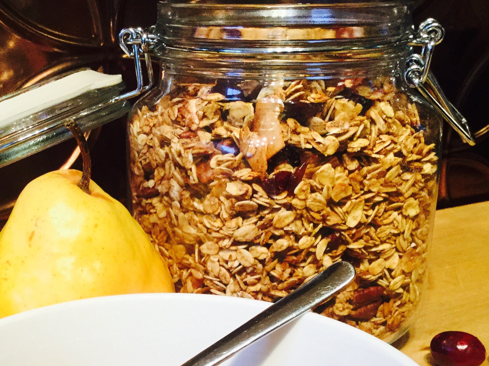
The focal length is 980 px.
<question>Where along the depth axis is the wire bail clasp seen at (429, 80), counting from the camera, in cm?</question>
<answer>37.8</answer>
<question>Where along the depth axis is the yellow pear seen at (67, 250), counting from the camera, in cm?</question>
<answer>36.7</answer>
